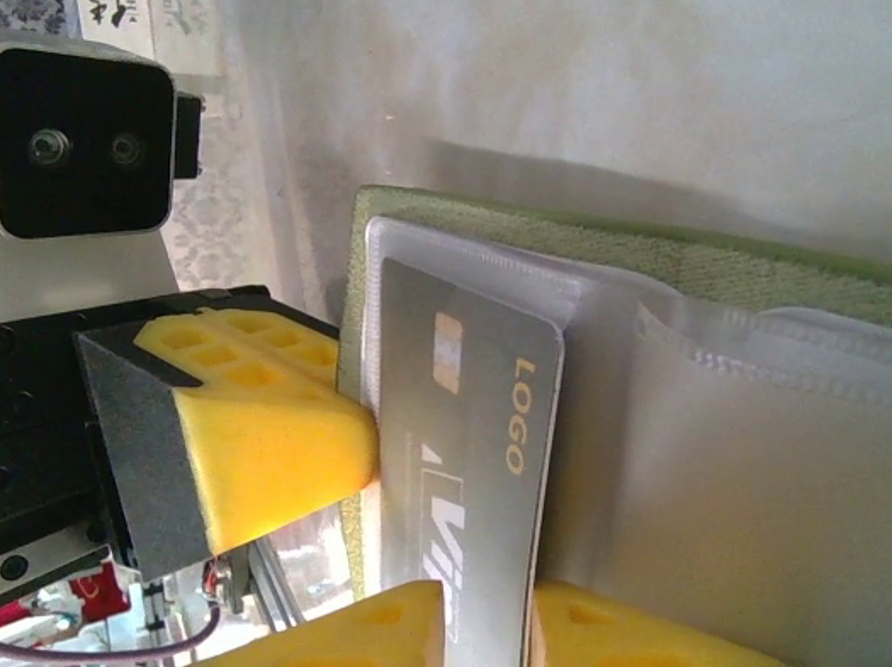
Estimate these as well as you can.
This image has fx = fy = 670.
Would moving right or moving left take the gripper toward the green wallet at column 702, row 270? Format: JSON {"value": "right"}
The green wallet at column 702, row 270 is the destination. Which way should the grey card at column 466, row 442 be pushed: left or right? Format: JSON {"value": "right"}
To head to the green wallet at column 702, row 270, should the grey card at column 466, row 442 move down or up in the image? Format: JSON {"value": "up"}
